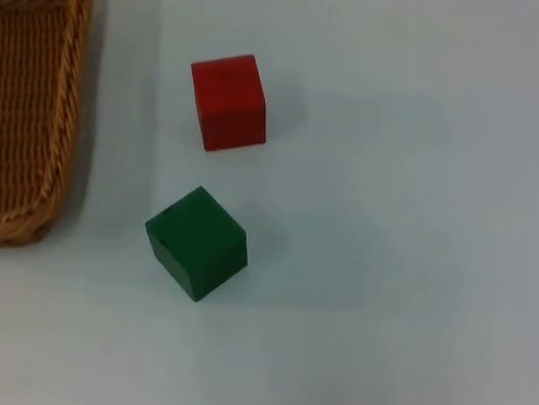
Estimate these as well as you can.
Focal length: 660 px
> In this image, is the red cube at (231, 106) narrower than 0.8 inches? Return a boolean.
false
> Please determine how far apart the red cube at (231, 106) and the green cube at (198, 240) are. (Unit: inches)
4.5 inches
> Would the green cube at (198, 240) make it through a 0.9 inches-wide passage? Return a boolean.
false
